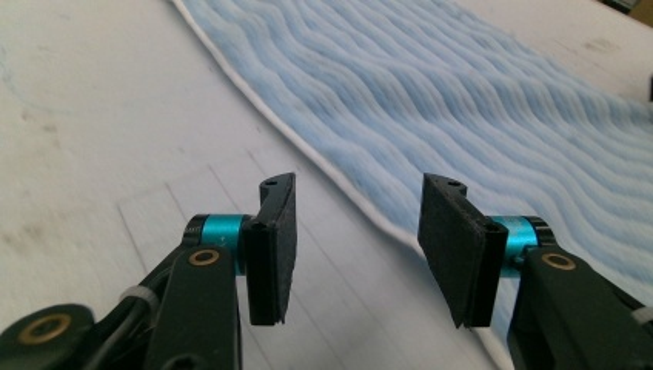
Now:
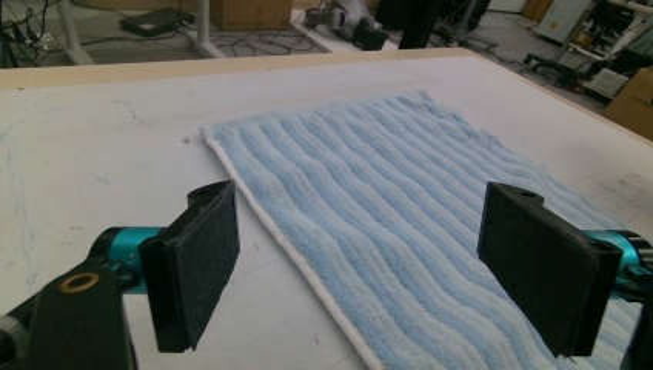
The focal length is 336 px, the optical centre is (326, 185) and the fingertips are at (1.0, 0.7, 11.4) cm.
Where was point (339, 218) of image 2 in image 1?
[291, 64]
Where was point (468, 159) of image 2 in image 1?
[431, 24]
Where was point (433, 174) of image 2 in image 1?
[391, 33]
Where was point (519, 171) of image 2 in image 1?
[484, 37]
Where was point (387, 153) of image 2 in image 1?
[346, 13]
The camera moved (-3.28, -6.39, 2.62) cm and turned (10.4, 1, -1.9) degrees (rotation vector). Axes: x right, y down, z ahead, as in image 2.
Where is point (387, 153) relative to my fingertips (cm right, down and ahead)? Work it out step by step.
Same point in image 1: (346, 13)
Lens distortion: small
Corrected for the turn = (346, 13) rotated by (-10.4, -1, 1.9) degrees = (343, 85)
Disparity in y = 85 - 153 = -68 px
Pixels from centre = 85 - 185 = -100 px
Depth = (focal length * move down - pixels from centre * move ahead) / disparity = (336 * (-6.39) - (-100) * 2.62) / (-68) = (-2147.04 - (-262)) / (-68) = -1885.04 / (-68) = 27.7 cm
Right of the camera = (x - centre x) * depth / focal length = (387 - 326) * 27.7 / 336 = 5.0 cm
Down from the camera = (y - centre y) * depth / focal length = (153 - 185) * 27.7 / 336 = -2.6 cm
Offset = (right, down, depth) - fingertips = (5.0, -2.6, 27.7) - (1.0, 0.7, 11.4) = (4.0, -3.3, 16.3) cm
Is that point where the fingertips would close? no
